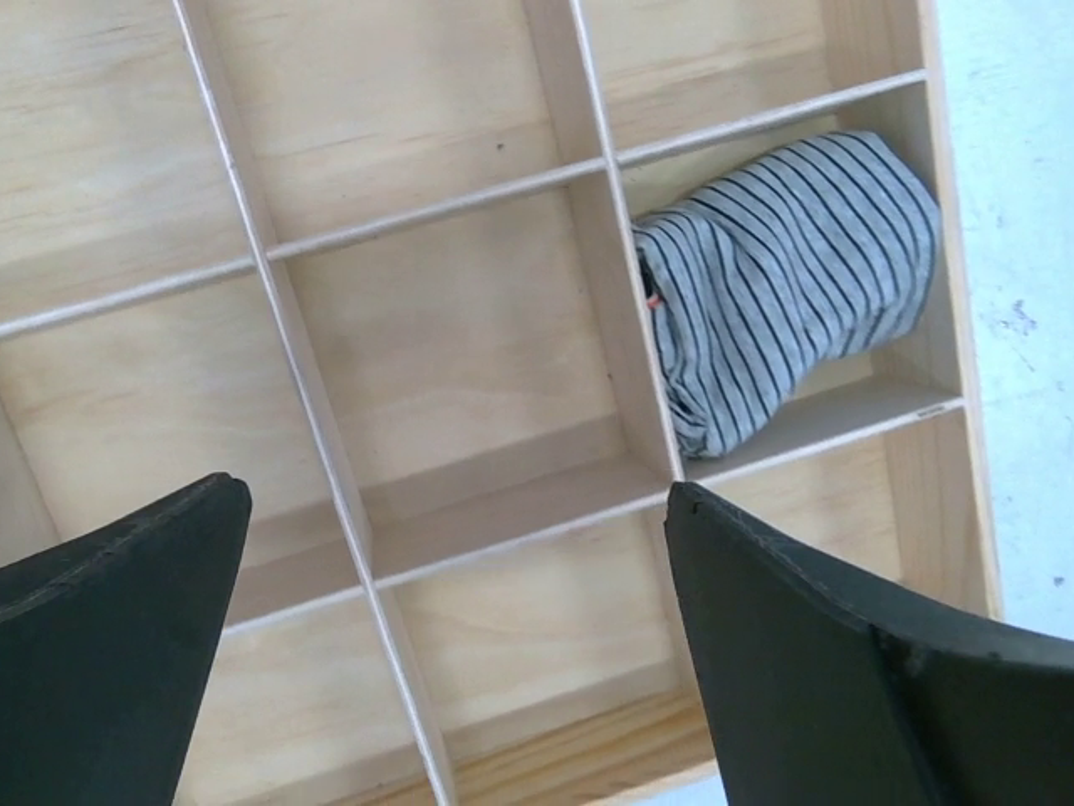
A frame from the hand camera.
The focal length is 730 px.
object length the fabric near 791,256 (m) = 0.10
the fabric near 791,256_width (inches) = 3
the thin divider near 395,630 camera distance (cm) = 26
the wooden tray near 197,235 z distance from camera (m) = 0.25
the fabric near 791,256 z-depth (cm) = 24
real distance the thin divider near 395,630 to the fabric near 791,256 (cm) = 19
